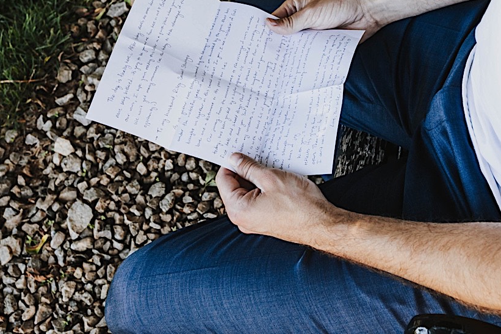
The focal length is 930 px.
The actual distance between the spot at (458, 16) and the handwritten letter at (224, 80) is close to 0.275 meters.
From the camera's viewpoint, the closer of the spot at (458, 16) and the spot at (185, 186) is the spot at (458, 16).
Along the camera's viewing axis, the handwritten letter at (224, 80) is 0.999 meters out.
The distance from the camera to the spot at (82, 38) is 1.434 meters.
